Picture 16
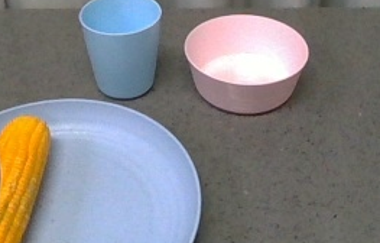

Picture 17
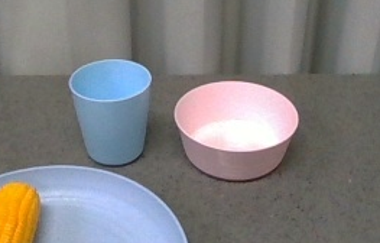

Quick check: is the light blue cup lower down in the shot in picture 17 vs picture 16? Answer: yes
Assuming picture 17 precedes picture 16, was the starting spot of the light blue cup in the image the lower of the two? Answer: yes
